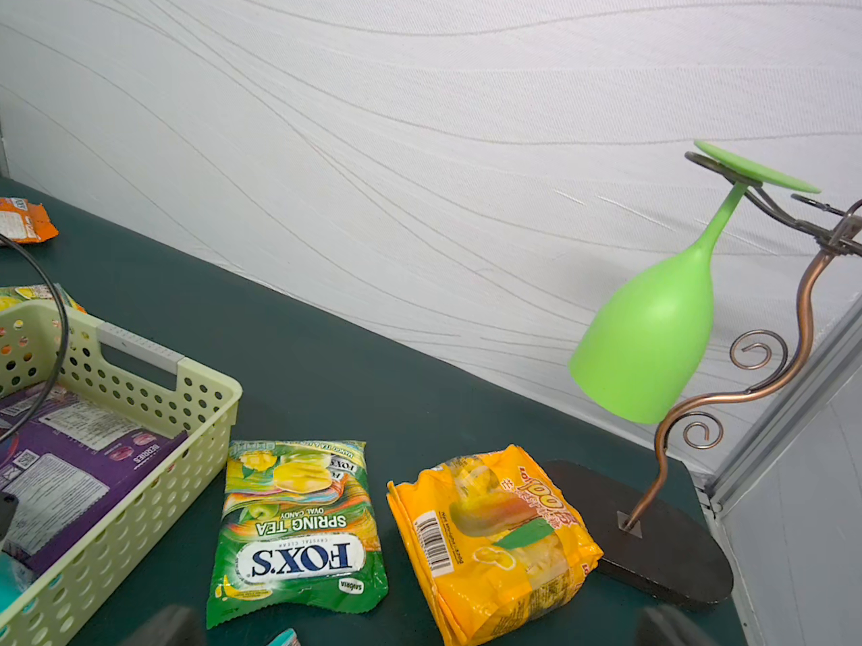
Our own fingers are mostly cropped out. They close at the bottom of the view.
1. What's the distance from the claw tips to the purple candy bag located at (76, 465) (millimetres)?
about 375 millimetres
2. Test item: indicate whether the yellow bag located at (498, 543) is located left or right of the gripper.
right
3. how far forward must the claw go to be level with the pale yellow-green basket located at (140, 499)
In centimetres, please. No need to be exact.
about 18 centimetres
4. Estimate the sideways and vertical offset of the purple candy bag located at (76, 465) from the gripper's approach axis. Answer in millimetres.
left 268 millimetres; down 131 millimetres
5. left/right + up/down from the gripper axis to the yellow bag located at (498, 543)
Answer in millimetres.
right 72 millimetres; down 201 millimetres
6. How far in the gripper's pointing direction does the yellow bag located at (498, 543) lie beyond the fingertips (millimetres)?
about 224 millimetres
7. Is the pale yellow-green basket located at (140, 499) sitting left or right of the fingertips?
left
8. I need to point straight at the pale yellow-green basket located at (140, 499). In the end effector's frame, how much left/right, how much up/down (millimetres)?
left 187 millimetres; down 121 millimetres
